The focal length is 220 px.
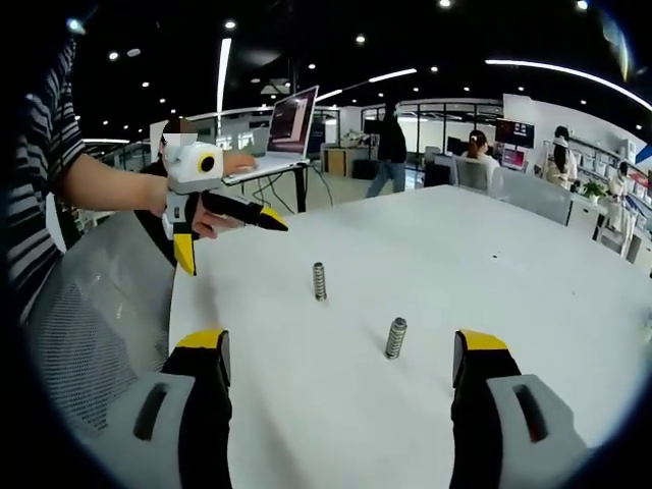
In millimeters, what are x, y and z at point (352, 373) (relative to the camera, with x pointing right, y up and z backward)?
(20, -135, -192)

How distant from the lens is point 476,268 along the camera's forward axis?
0.341 meters

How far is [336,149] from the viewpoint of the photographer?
4.883 meters

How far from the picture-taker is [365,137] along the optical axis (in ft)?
16.182

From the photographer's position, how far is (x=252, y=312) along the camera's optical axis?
27.7 centimetres

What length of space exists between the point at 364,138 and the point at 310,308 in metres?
5.467

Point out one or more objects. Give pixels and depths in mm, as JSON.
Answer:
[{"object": "open laptop", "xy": [289, 120], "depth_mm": 661}]

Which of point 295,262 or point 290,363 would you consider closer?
point 290,363

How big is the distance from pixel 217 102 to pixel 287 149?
17.151 feet

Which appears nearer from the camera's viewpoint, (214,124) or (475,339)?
(475,339)

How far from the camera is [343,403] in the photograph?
160mm

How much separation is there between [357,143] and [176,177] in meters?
5.465

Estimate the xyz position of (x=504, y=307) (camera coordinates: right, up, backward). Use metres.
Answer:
(0.261, -0.099, -0.242)

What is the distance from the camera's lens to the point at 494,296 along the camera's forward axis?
266 mm

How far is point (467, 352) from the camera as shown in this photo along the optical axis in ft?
0.247

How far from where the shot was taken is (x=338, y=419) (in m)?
0.146

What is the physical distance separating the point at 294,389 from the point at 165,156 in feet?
1.041
